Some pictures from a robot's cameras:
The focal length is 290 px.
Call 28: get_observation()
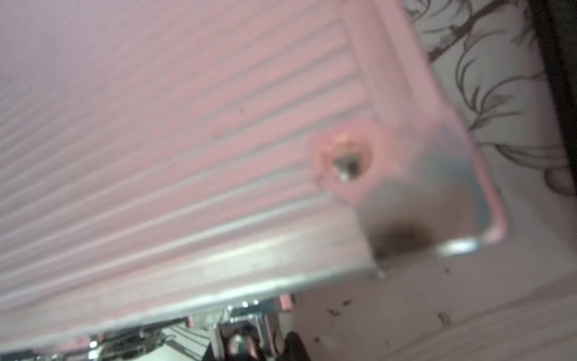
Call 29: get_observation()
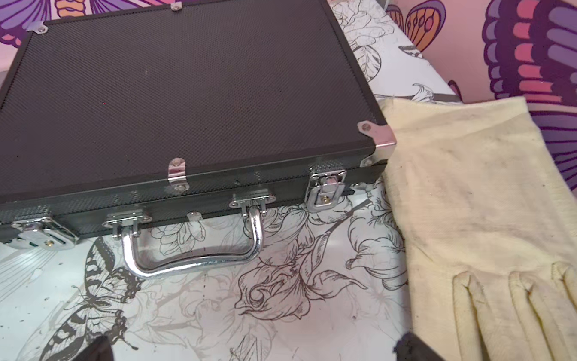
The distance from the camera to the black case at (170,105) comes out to 21 cm.
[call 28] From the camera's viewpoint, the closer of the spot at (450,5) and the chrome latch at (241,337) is the chrome latch at (241,337).
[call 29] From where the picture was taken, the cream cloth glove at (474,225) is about 22 cm away.
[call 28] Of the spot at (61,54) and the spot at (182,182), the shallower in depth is the spot at (182,182).
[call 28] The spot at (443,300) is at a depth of 9 cm.
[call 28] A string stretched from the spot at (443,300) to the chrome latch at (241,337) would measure 6 cm.
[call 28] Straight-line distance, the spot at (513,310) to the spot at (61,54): 14 cm.
